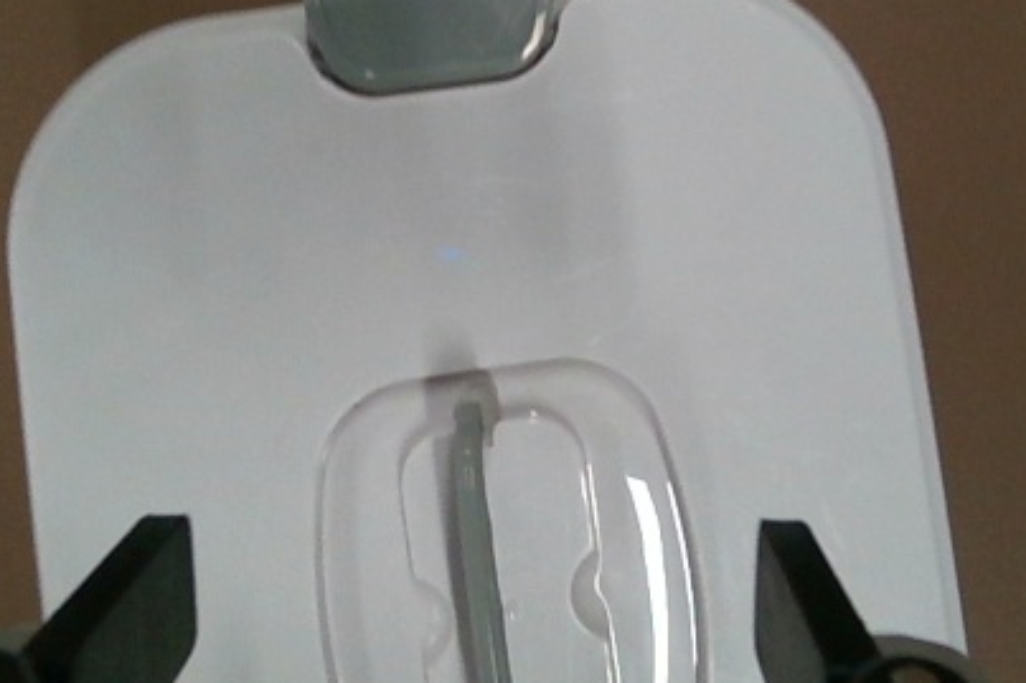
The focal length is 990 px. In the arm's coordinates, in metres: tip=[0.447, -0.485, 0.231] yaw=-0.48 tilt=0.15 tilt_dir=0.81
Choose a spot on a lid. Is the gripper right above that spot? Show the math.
Lid: pixel (473, 359)
Spot straight below the gripper: (483, 462)
Error right in the image ≈ -0.002 m
Error up in the image ≈ 0.027 m
Image right, in the arm's axes = (cos(yaw), sin(yaw)) = (cos(-0.48), sin(-0.48)) = (0.887, -0.462)
Image up, in the arm's axes = (-sin(yaw), cos(yaw)) = (0.462, 0.887)
Move = error right · image right + error up · image up = -0.002 · (0.887, -0.462) + 0.027 · (0.462, 0.887) = (0.011, 0.025) m
Goal = tip + move = (0.447, -0.485) + (0.011, 0.025) = (0.458, -0.460) m
Length of the move = √(0.011² + 0.025²) = 0.027 m
Lined up (within 0.02 m)? 0.027 ≥ 0.02, so no
